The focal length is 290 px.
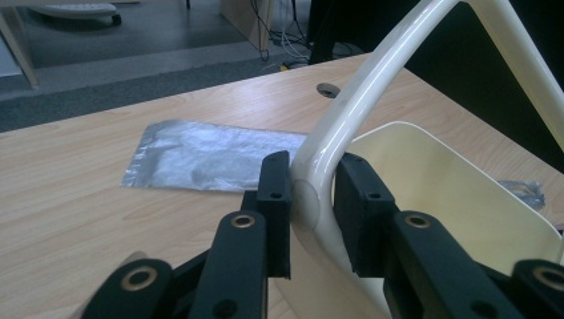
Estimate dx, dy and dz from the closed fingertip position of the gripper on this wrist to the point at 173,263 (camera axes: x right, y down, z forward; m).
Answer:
(-0.117, 0.094, 0.168)

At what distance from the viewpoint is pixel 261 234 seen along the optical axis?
0.213 ft

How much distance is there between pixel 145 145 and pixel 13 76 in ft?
4.096

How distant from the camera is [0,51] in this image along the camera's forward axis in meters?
1.083

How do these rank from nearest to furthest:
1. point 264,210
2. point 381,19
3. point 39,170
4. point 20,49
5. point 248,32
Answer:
point 264,210
point 39,170
point 20,49
point 381,19
point 248,32

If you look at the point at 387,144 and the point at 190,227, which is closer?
the point at 387,144

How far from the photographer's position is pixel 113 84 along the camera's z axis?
132.5 centimetres

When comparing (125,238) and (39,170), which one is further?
(39,170)

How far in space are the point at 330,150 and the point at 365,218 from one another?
0.027 metres

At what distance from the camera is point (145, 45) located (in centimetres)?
157.7

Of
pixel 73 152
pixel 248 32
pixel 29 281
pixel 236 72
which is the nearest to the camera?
pixel 29 281

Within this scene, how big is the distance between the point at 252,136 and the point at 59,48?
1548 millimetres

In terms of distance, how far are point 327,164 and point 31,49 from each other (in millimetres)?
1848

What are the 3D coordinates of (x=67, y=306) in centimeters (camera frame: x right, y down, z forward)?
(-18.2, 12.4, 24.2)

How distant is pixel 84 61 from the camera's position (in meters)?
1.388

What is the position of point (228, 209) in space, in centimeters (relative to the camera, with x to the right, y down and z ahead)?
(-6.4, 5.7, 33.4)

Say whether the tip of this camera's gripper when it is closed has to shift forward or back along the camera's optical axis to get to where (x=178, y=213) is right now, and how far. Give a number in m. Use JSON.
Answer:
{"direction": "forward", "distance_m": 0.205}

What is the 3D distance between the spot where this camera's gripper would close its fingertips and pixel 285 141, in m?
0.311

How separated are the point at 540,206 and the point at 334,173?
0.507m

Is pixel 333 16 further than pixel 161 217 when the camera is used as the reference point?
Yes

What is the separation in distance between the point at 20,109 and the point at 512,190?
156.3cm

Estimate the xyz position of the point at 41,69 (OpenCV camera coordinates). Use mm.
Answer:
(-1093, -408, 1297)

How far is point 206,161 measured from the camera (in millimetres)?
375

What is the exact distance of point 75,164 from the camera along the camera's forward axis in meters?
0.335

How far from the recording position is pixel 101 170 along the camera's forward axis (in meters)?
0.336

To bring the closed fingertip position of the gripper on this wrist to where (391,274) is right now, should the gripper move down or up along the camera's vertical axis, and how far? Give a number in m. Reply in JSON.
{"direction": "down", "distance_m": 0.021}

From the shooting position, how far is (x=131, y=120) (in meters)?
0.398
